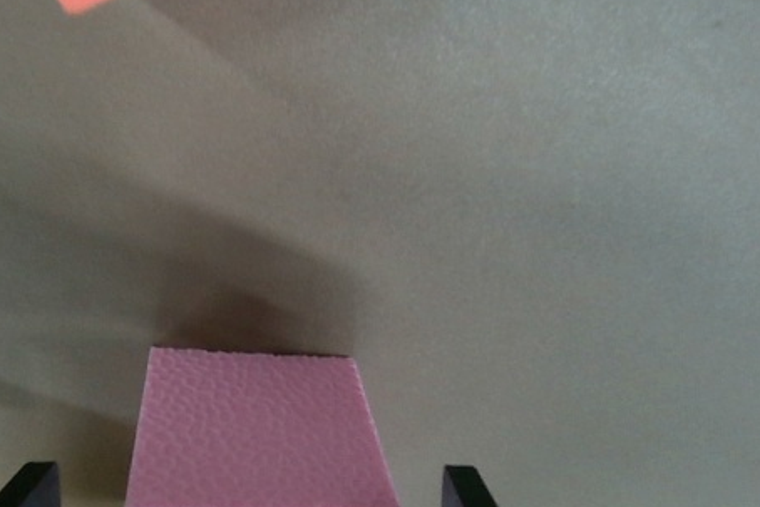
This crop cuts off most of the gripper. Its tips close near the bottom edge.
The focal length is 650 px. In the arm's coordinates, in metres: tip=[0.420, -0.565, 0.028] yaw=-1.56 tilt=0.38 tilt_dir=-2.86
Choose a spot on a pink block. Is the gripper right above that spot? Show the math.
Pink block: pixel (253, 491)
Spot straight below the gripper: (250, 501)
Gap right in the image ≈ 0.000 m
Gap up in the image ≈ 0.020 m
Image right, in the arm's axes = (cos(yaw), sin(yaw)) = (cos(-1.56), sin(-1.56)) = (0.011, -1.000)
Image up, in the arm's axes = (-sin(yaw), cos(yaw)) = (1.000, 0.011)
Move = gap right × image right + gap up × image up = 0.000 × (0.011, -1.000) + 0.020 × (1.000, 0.011) = (0.020, 0.000) m
New position = tip + move = (0.420, -0.565) + (0.020, 0.000) = (0.440, -0.565) m
Distance to move = √(0.020² + 0.000²) = 0.02000 m
Lined up (within 0.02 m)? 0.02000 ≥ 0.02, so no
